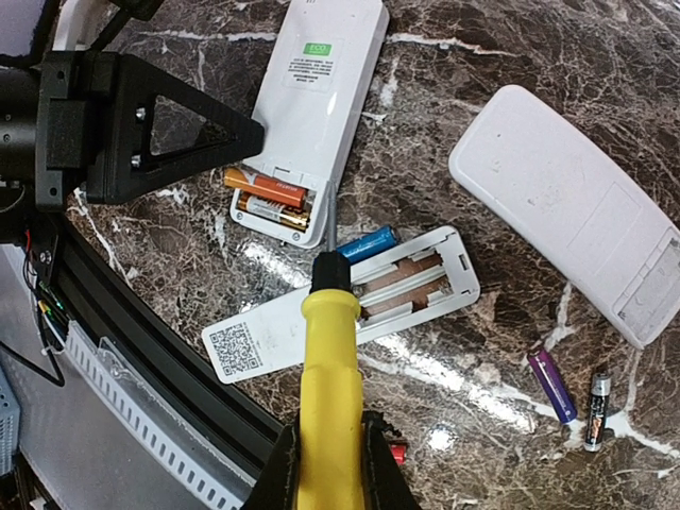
From where this photo was taken, how far away is the larger white remote @ 563,202?

roughly 12.9 centimeters

What's the camera depth reading for pixel 70,41?

roughly 11.5 centimeters

From the camera, how far is pixel 106,69?

roughly 11.2 centimeters

Give me the depth of the slim remote @ 287,338.

roughly 17.6 centimeters

Please identify which of the white remote control @ 319,85 and the yellow-handled screwdriver @ 329,404 is nearest the camera.

the yellow-handled screwdriver

Find the distance between pixel 226,198 and the camera.

roughly 20.9 centimeters

What is the distance between the camera and the blue battery @ 367,242?

roughly 17.0 centimeters

From the camera, how far is the purple battery @ 553,385?

roughly 14.1 centimeters

